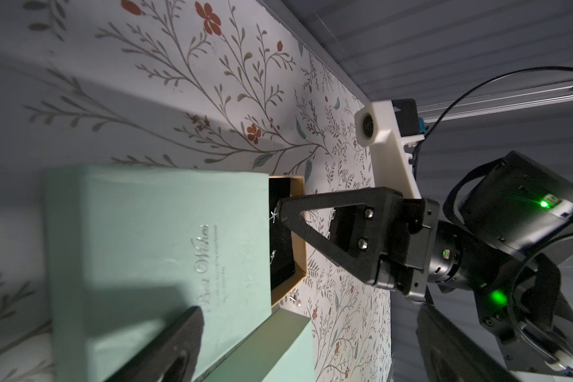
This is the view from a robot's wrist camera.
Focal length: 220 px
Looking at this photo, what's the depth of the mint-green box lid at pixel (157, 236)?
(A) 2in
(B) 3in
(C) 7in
B

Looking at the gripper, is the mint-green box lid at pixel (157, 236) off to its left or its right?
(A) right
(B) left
B

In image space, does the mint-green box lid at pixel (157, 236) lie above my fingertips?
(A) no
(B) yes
B

